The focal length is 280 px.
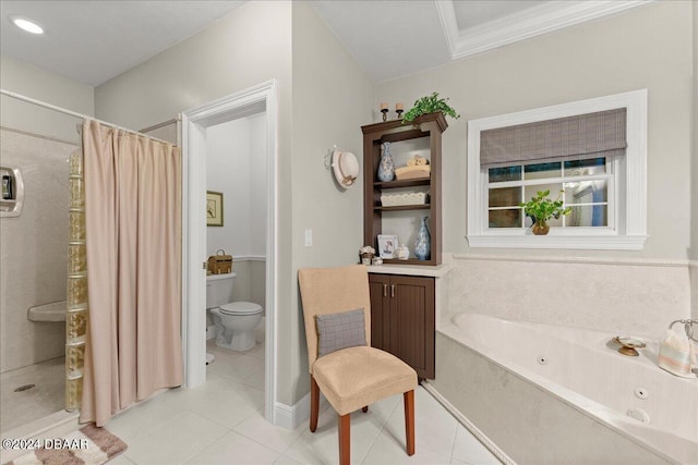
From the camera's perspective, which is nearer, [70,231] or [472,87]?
[70,231]

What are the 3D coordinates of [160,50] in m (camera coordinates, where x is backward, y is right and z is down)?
(-2.39, -1.60, -1.54)

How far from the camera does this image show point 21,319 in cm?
245

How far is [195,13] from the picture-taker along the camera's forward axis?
78.8 inches

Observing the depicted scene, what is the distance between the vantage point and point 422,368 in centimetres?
214

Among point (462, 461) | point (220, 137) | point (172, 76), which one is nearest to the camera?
point (462, 461)

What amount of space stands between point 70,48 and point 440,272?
3609 mm

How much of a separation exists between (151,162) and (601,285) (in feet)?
11.0

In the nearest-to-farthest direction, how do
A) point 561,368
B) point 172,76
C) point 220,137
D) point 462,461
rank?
point 462,461 < point 561,368 < point 172,76 < point 220,137

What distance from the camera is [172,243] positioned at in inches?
82.7

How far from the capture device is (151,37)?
2242 millimetres

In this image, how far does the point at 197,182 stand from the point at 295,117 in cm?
103

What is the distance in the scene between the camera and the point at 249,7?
6.28 ft

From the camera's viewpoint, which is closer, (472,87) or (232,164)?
(472,87)

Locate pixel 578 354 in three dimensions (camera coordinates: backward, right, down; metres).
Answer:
(-1.88, 1.53, 0.81)

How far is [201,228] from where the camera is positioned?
225cm

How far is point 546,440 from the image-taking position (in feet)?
4.29

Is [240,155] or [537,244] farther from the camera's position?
[240,155]

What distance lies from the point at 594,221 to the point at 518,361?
1.22 m

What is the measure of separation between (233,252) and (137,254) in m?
1.93

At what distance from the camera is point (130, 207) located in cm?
189

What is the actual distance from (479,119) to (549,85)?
1.74 feet

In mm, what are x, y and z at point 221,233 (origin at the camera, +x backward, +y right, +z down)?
(-3717, -1672, 14)
